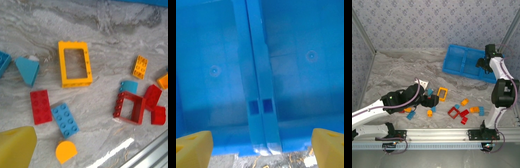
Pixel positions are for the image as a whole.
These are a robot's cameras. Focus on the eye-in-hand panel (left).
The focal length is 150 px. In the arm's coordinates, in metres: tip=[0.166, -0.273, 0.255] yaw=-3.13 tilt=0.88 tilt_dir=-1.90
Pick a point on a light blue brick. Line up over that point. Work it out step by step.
Light blue brick: pixel (65, 119)
Spot straight below the gripper: (65, 134)
Error right in the picture: about -0.003 m
Error up in the picture: about 0.028 m
Picture right, in the arm's axes = (cos(yaw), sin(yaw)) = (cos(-3.13), sin(-3.13)) = (-1.000, -0.012)
Picture up, in the arm's axes = (-sin(yaw), cos(yaw)) = (0.012, -1.000)
Move = error right * picture right + error up * picture up = -0.003 * (-1.000, -0.012) + 0.028 * (0.012, -1.000) = (0.003, -0.028) m
New position = tip + move = (0.166, -0.273) + (0.003, -0.028) = (0.169, -0.301) m
Distance to move = sqrt(0.003^2 + (-0.028)^2) = 0.028 m
Lined up before the move (within 0.02 m)? 0.028 >= 0.02, so no
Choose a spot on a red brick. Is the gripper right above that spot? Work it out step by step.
Red brick: pixel (40, 106)
Spot straight below the gripper: (65, 134)
Error right in the picture: about -0.051 m
Error up in the picture: about 0.051 m
Picture right, in the arm's axes = (cos(yaw), sin(yaw)) = (cos(-3.13), sin(-3.13)) = (-1.000, -0.012)
Picture up, in the arm's axes = (-sin(yaw), cos(yaw)) = (0.012, -1.000)
Move = error right * picture right + error up * picture up = -0.051 * (-1.000, -0.012) + 0.051 * (0.012, -1.000) = (0.052, -0.050) m
New position = tip + move = (0.166, -0.273) + (0.052, -0.050) = (0.218, -0.323) m
Distance to move = sqrt(0.052^2 + (-0.050)^2) = 0.072 m
Lined up (within 0.02 m)? 0.072 >= 0.02, so no
